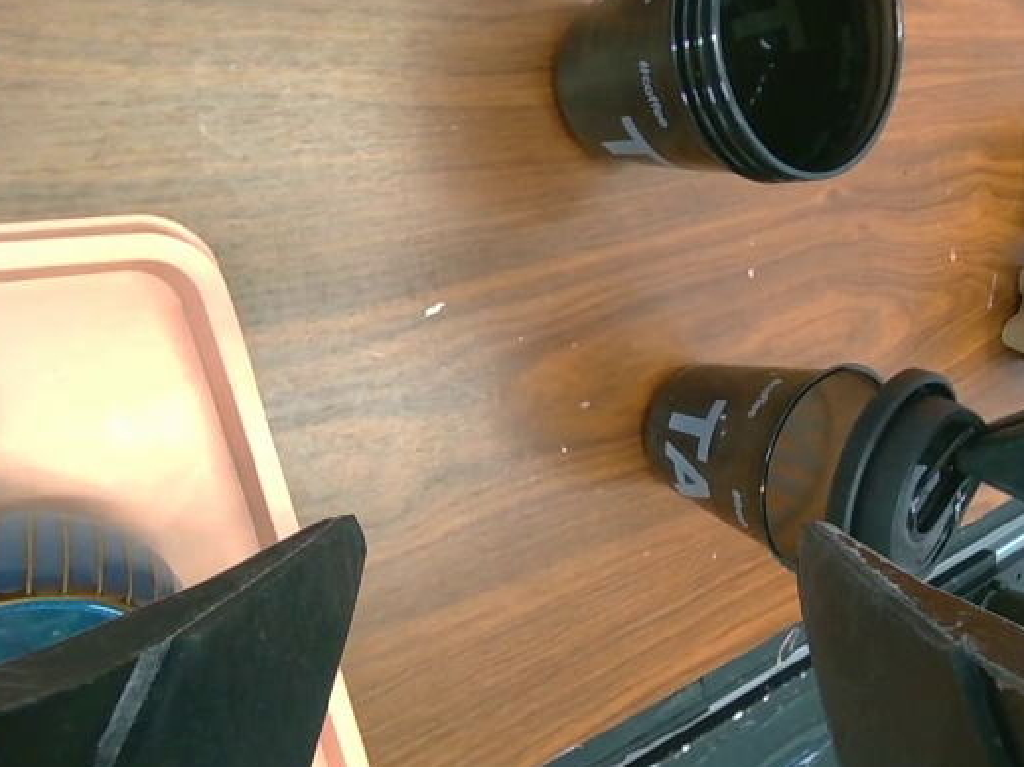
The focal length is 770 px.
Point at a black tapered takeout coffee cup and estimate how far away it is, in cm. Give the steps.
Pixel: (744, 56)
Edge pixels: (559, 55), (900, 55)
Size in the image = 900 - 559 = 341 px
Actual size: about 12.7 cm
Distance from the camera = focal length * actual size / size in the image = 770 * 12.7 / 341 = 28.7 cm
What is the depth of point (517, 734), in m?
0.36
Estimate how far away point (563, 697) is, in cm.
37.4
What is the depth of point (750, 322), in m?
0.40
